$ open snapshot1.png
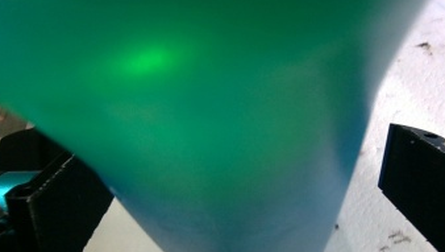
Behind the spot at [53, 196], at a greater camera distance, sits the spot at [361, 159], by 4.0 in.
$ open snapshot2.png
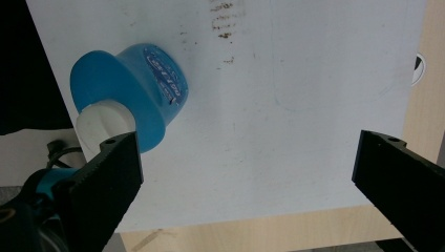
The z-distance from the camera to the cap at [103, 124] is 5.2 in.
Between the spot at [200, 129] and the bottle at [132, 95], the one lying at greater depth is the spot at [200, 129].
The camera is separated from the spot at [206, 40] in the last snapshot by 11.8 in.
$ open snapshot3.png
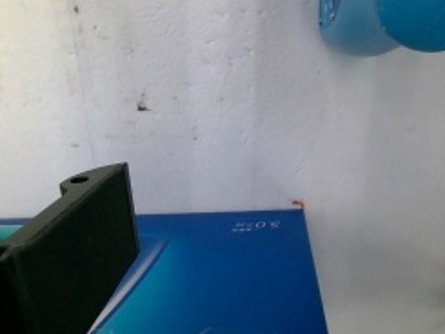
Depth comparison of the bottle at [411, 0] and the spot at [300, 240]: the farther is the spot at [300, 240].
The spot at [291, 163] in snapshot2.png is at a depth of 14.7 in.
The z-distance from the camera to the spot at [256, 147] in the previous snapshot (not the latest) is 14.1 in.
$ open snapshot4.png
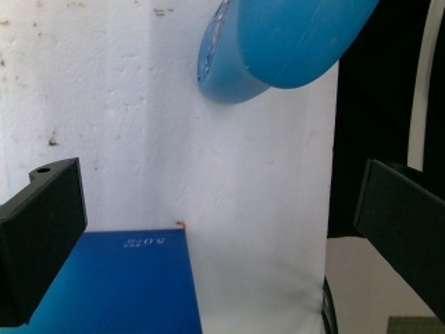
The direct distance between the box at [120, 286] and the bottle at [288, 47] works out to 6.3 in.
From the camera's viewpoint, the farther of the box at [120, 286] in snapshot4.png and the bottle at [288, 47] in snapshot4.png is the box.
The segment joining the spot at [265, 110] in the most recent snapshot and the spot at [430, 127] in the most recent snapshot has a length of 8.2 in.
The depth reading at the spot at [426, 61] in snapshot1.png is 7.9 in.
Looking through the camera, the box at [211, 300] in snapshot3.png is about 7.6 in away.
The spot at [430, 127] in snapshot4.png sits 14.1 in from the camera.
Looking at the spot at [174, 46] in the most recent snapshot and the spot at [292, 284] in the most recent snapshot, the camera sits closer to the spot at [174, 46] in the most recent snapshot.
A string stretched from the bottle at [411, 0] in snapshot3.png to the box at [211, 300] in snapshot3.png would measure 6.1 in.
